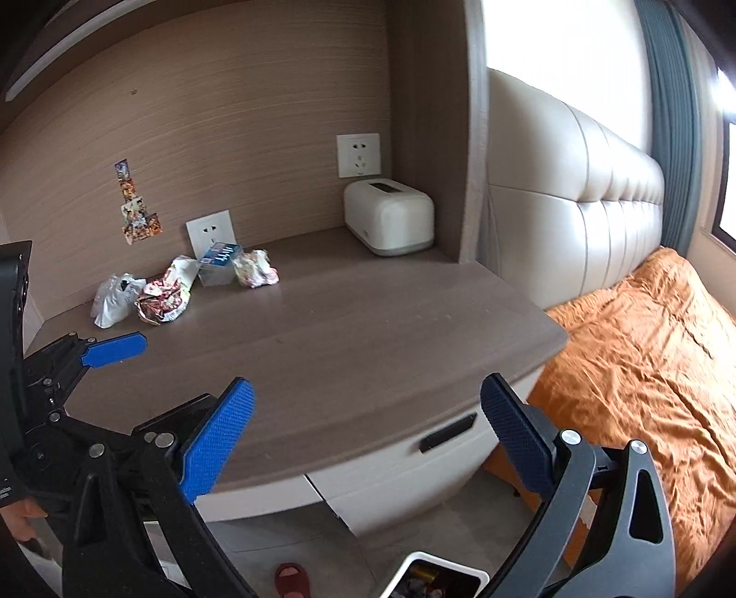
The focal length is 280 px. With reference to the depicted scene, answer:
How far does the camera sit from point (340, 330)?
0.310 m

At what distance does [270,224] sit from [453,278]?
1.145 feet

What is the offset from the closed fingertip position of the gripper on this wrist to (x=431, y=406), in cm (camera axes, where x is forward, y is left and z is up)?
(9.6, -5.3, -5.2)

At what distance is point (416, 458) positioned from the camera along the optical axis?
0.312 m

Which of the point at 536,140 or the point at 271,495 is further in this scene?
the point at 536,140

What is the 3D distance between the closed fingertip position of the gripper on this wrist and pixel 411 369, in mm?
141

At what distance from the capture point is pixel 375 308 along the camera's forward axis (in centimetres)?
33.9

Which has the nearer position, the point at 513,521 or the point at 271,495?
the point at 271,495

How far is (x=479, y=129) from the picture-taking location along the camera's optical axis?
12.09 inches

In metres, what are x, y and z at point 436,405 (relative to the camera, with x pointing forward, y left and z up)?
(0.226, -0.059, -0.088)

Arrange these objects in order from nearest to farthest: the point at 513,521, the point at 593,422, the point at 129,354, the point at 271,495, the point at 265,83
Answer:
the point at 129,354 < the point at 271,495 < the point at 265,83 < the point at 593,422 < the point at 513,521

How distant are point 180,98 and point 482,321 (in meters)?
0.583

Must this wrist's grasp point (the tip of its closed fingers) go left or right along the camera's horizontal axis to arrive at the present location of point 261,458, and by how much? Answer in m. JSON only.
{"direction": "left", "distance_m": 0.084}

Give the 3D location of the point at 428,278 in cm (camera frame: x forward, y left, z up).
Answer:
(39.2, -8.6, 3.4)

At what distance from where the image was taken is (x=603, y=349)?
0.569 m

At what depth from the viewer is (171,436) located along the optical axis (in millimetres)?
63

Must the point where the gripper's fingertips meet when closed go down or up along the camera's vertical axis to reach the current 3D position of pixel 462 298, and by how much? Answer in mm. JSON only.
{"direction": "up", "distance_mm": 42}

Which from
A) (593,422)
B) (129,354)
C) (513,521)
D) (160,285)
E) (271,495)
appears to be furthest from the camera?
(513,521)

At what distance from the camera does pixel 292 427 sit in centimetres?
21.2

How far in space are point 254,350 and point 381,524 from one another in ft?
2.025

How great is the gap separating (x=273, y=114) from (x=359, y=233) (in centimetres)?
26.9

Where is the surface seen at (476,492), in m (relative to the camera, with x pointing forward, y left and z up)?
(0.769, -0.383, -0.666)

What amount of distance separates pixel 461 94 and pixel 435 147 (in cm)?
10.7

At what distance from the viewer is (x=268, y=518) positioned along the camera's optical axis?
716 millimetres

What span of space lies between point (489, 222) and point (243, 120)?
0.531m

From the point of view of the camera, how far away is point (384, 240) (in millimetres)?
423

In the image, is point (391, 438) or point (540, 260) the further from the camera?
point (540, 260)
